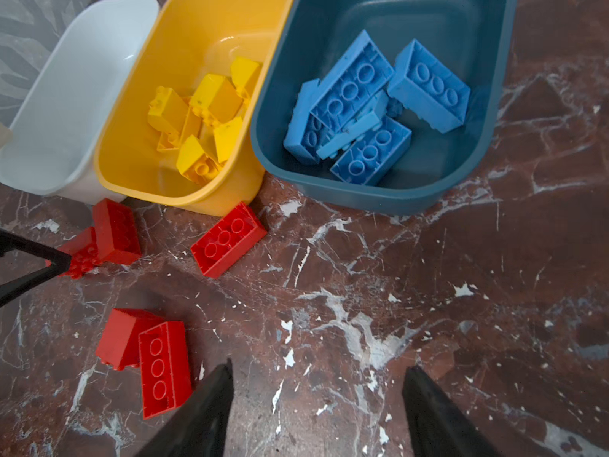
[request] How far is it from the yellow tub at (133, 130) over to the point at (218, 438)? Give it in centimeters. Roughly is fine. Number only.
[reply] 30
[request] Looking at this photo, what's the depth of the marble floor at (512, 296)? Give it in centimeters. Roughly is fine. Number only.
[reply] 17
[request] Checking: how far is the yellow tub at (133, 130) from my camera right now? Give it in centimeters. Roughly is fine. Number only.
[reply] 28
